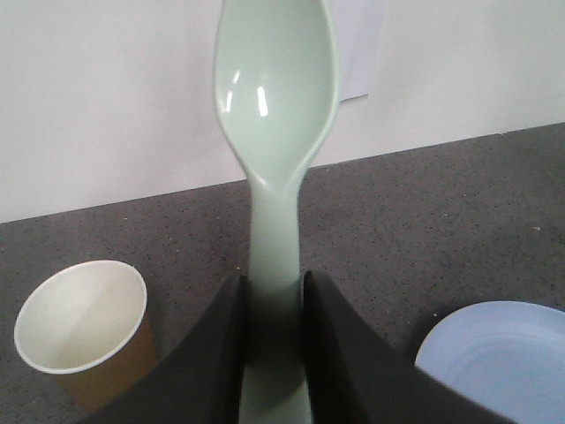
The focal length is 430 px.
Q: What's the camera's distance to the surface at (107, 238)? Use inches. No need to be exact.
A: around 21 inches
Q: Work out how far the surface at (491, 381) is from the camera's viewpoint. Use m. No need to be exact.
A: around 0.38 metres
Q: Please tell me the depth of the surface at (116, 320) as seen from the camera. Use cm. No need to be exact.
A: around 36 centimetres
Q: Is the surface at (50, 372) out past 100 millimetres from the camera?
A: yes
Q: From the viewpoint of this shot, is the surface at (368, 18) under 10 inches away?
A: no
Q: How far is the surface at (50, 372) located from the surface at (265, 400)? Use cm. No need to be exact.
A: around 24 centimetres
